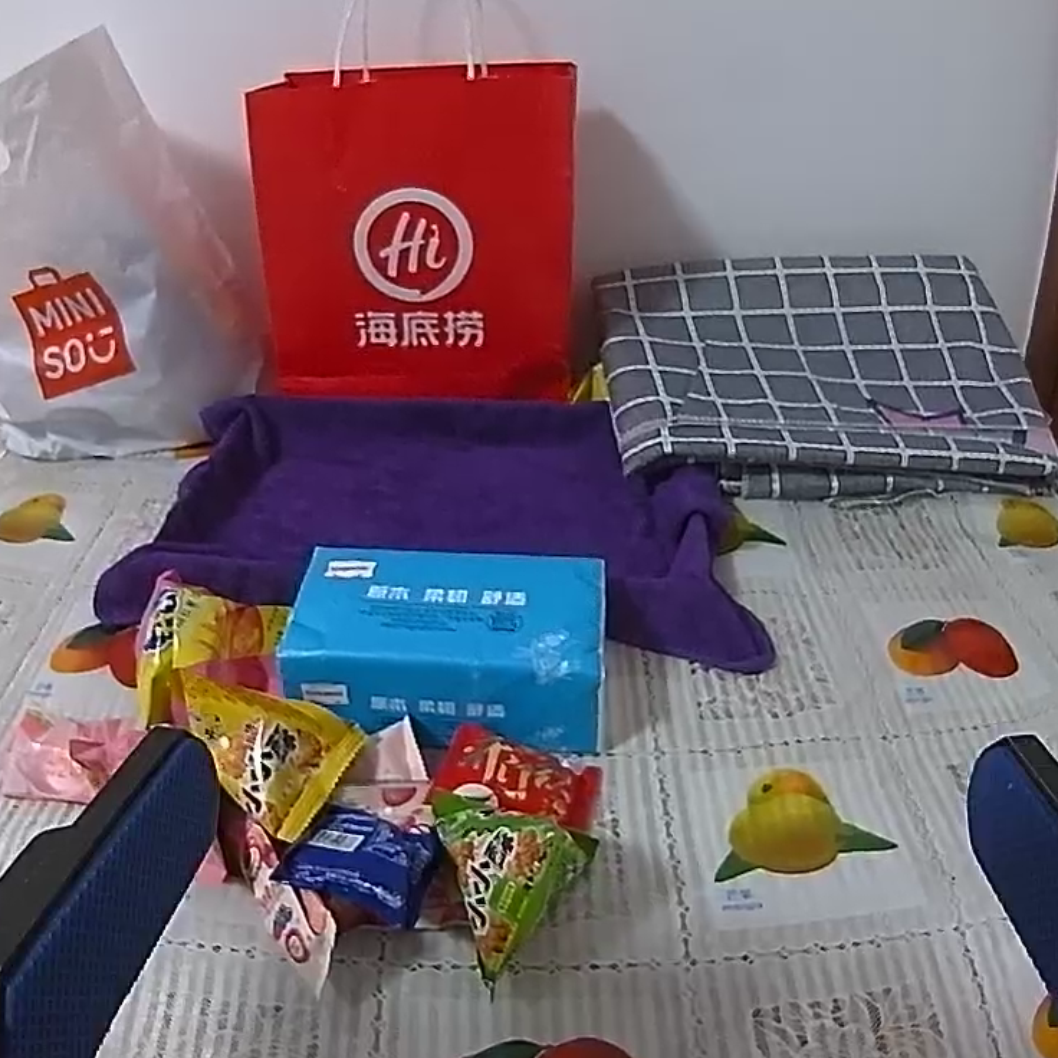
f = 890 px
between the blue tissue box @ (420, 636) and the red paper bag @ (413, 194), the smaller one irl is the blue tissue box.
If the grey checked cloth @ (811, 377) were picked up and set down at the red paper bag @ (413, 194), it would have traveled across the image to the left.
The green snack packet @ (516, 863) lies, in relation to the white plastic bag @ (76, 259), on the right side of it in the image.
